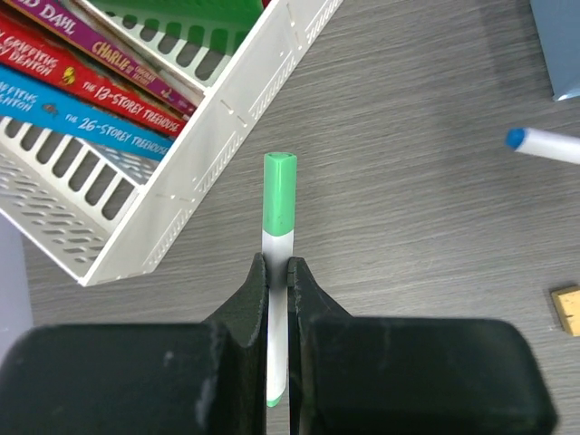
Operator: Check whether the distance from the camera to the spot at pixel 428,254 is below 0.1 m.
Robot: no
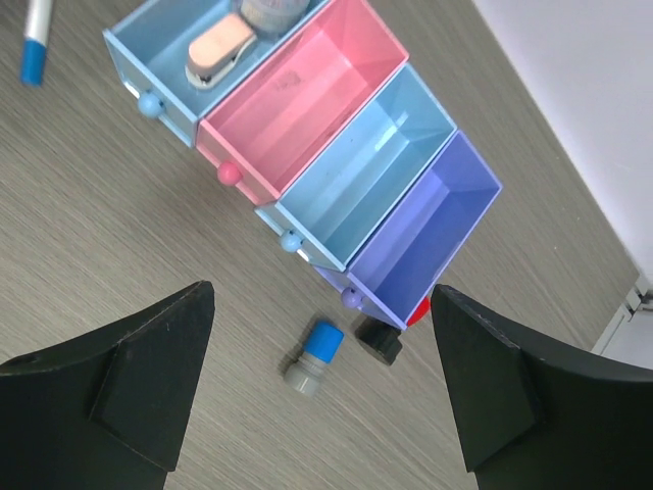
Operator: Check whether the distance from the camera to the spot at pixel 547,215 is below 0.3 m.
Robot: no
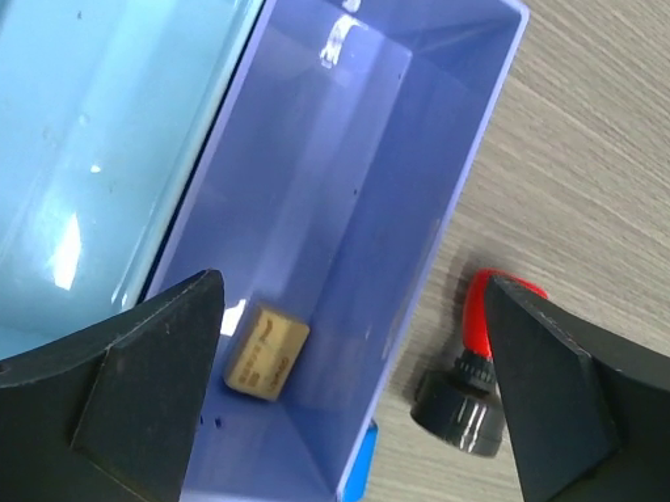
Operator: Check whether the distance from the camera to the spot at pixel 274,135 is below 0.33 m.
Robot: yes
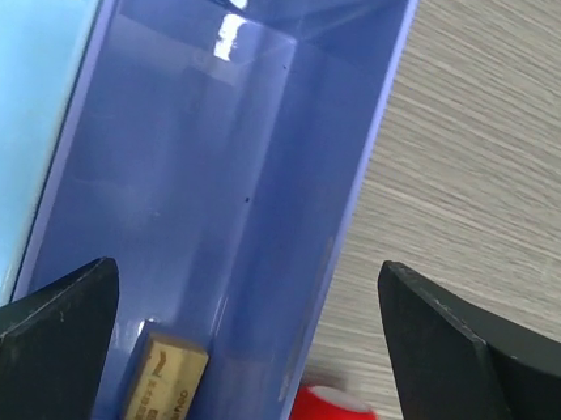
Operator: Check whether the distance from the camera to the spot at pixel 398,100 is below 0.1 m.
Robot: no
